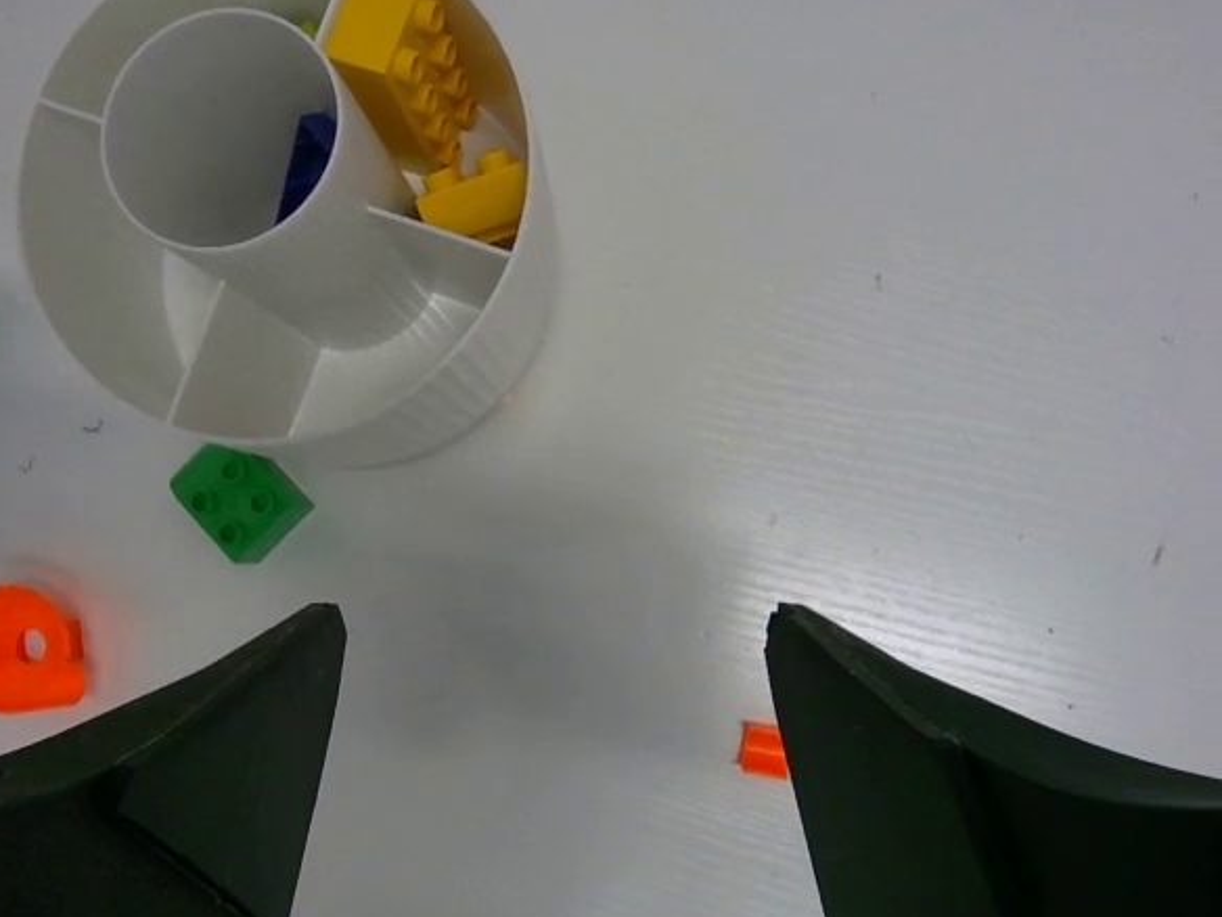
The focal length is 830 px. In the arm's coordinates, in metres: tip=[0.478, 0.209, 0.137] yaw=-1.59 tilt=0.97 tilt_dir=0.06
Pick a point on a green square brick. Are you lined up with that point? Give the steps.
Green square brick: at (239, 495)
Spot straight below the gripper: (605, 607)
Gap right in the image ≈ -0.131 m
Gap up in the image ≈ 0.040 m
Image right, in the arm's axes = (cos(yaw), sin(yaw)) = (cos(-1.59), sin(-1.59)) = (-0.019, -1.000)
Image up, in the arm's axes = (-sin(yaw), cos(yaw)) = (1.000, -0.019)
Move = gap right × image right + gap up × image up = -0.131 × (-0.019, -1.000) + 0.040 × (1.000, -0.019) = (0.042, 0.130) m
New position = tip + move = (0.478, 0.209) + (0.042, 0.130) = (0.520, 0.339) m
Length of the move = √(0.042² + 0.130²) = 0.137 m
Lined up (within 0.02 m)? 0.137 ≥ 0.02, so no
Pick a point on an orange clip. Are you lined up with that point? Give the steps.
Orange clip: at (15, 650)
Spot straight below the gripper: (605, 607)
Gap right in the image ≈ -0.227 m
Gap up in the image ≈ -0.016 m
Image right, in the arm's axes = (cos(yaw), sin(yaw)) = (cos(-1.59), sin(-1.59)) = (-0.019, -1.000)
Image up, in the arm's axes = (-sin(yaw), cos(yaw)) = (1.000, -0.019)
Move = gap right × image right + gap up × image up = -0.227 × (-0.019, -1.000) + (-0.016) × (1.000, -0.019) = (-0.012, 0.227) m
New position = tip + move = (0.478, 0.209) + (-0.012, 0.227) = (0.466, 0.436) m
Length of the move = √((-0.012)² + 0.227²) = 0.227 m
Lined up (within 0.02 m)? 0.227 ≥ 0.02, so no
